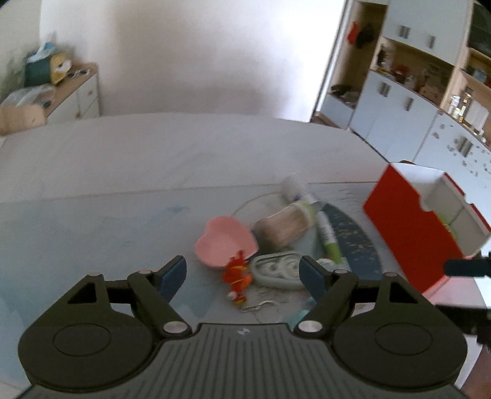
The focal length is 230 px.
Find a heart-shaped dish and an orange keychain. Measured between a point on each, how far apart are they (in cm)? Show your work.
Heart-shaped dish: at (225, 242), depth: about 26.6 cm
Orange keychain: at (236, 276), depth: about 22.5 cm
Difference across the image: about 3.3 cm
Depth difference = 26.6 - 22.5 = 4.1 cm
Total distance = sqrt(difference across the image^2 + depth difference^2) = sqrt(3.3^2 + 4.1^2) = 5.3 cm
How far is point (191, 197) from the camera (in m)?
0.346
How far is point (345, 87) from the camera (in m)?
2.636
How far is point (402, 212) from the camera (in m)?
0.305
